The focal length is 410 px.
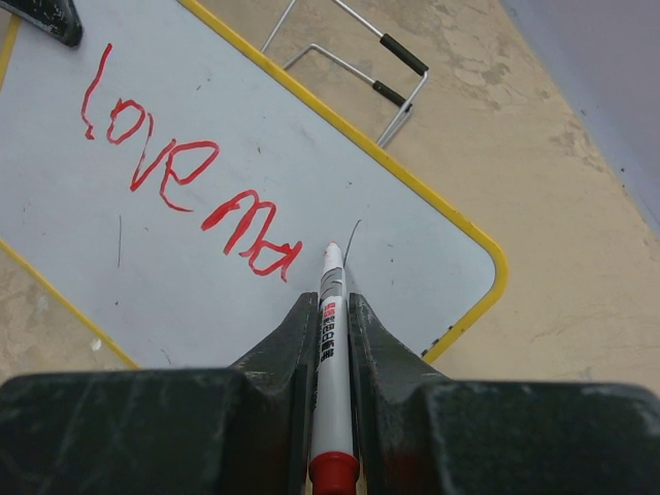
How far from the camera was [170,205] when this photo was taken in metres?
0.237

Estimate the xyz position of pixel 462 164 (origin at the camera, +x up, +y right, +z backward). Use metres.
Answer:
(0.102, 0.142, -0.463)

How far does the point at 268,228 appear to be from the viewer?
0.223m

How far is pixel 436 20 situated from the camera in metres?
0.546

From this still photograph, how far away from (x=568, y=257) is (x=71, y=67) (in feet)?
1.540

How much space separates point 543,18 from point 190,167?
0.569 meters

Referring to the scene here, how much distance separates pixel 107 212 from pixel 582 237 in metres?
0.464

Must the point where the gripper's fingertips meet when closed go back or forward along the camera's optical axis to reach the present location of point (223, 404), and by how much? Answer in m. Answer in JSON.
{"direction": "back", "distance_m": 0.115}

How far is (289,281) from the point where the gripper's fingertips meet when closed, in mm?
80

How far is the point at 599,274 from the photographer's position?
0.438 meters

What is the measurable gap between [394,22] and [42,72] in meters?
0.436

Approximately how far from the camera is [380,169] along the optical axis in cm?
20.1

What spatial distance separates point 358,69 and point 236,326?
0.375m

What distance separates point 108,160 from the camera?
0.786 ft

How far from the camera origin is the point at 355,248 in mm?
211

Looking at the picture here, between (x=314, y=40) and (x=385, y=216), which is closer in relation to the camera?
(x=385, y=216)

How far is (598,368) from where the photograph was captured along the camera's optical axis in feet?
1.305

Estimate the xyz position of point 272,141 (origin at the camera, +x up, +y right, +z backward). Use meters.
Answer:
(0.059, -0.034, -0.213)

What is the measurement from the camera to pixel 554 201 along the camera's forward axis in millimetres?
465

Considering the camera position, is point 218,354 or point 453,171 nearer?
point 218,354

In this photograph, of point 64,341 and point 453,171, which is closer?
point 64,341

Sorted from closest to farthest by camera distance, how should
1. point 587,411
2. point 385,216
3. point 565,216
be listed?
point 587,411, point 385,216, point 565,216

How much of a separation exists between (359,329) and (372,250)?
10.4 centimetres

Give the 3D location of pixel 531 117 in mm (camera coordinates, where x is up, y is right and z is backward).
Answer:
(172, 244, -507)

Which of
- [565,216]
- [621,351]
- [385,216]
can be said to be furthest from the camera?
[565,216]

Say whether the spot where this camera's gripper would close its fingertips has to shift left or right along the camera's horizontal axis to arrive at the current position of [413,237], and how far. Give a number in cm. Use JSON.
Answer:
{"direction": "right", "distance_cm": 3.9}

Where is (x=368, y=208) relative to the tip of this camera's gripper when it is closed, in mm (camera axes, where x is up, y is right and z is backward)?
(41, 17, -56)
